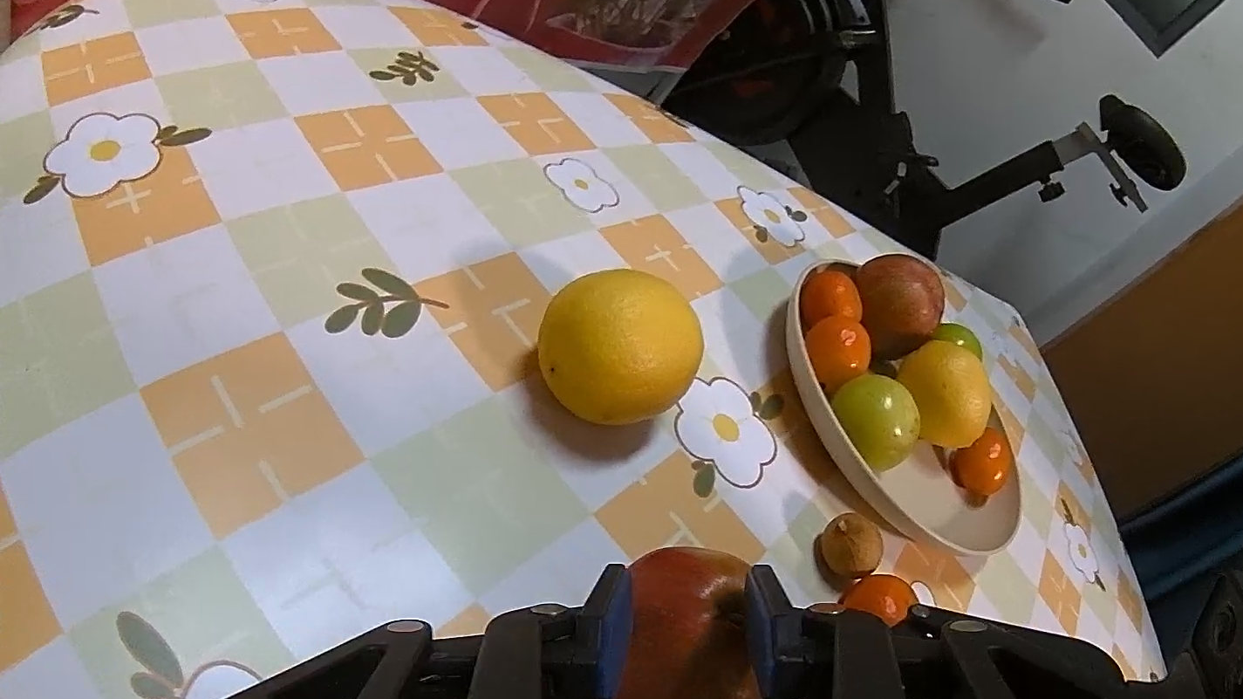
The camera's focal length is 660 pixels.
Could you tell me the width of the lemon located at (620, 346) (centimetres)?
5.9
